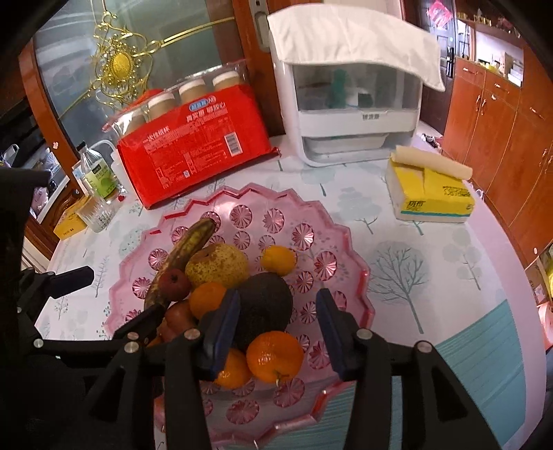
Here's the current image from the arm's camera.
Query: quick q: the spot at (x=401, y=303) farther from cam than the spot at (x=192, y=82)? Return a boolean.
Result: False
Query: Report the depth value at the spot at (x=338, y=316). [cm]
Result: About 9.0cm from the camera.
Query: Length of the straight line joining the spot at (x=403, y=331) and the spot at (x=281, y=339) in cm?
Result: Around 14.1cm.
